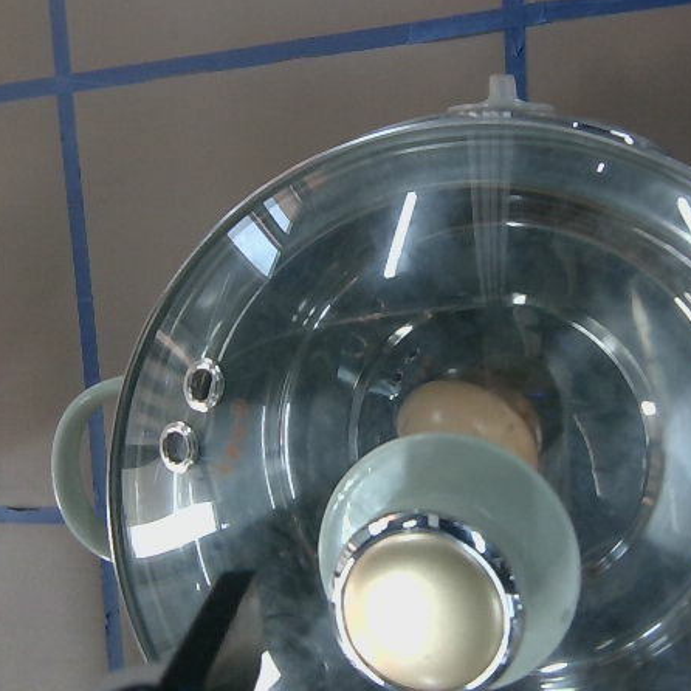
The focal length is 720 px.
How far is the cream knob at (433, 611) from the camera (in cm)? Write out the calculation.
Actual size ≈ 3.9 cm
Edge pixels: (340, 611), (513, 611)
Apparent size = 513 − 340 = 173 px
Depth = focal length × actual size / apparent size = 720 × 3.9 / 173 = 16.2 cm
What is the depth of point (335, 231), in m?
0.235
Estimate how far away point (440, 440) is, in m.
0.177
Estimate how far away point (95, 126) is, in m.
0.384
